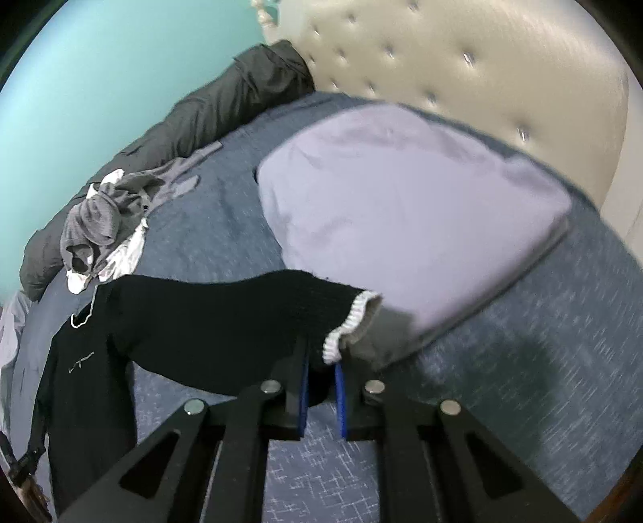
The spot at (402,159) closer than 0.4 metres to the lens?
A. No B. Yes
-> B. Yes
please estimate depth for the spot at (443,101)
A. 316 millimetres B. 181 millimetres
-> A. 316 millimetres
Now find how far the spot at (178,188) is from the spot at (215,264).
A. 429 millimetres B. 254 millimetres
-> A. 429 millimetres
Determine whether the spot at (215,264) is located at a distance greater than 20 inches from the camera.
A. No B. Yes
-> A. No
